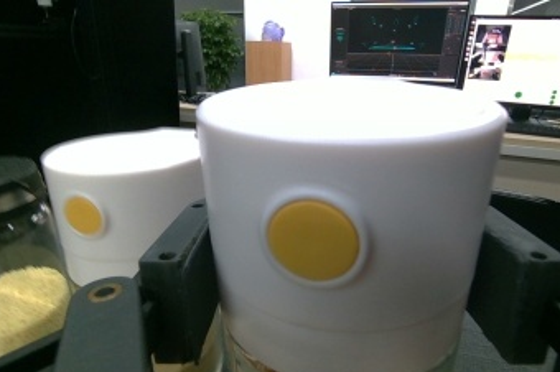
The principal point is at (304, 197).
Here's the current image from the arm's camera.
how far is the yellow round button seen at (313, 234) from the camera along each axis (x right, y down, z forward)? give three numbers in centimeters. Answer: (0.2, 0.6, 5.7)
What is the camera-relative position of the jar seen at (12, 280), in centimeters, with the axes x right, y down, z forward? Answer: (-14.9, 4.3, 18.1)
